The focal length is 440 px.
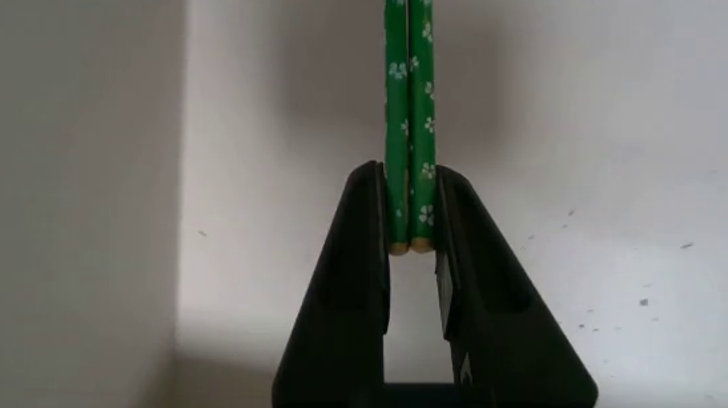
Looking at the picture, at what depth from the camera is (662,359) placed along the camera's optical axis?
193 millimetres

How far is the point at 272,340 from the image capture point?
213 millimetres

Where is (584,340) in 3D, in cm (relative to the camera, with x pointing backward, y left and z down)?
(-19.5, -10.0, 6.2)

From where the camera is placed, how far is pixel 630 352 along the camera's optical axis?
194 mm

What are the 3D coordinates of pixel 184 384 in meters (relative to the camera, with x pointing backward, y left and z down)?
(-0.228, 0.093, 0.094)

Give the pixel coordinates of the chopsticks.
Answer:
(409, 85)

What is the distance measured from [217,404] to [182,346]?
0.037 metres

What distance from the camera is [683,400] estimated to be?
196 millimetres

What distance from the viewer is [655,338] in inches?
7.52

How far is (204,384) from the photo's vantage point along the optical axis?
0.738 ft

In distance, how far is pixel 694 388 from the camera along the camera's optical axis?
19.4cm

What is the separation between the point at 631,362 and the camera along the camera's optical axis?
0.195 metres
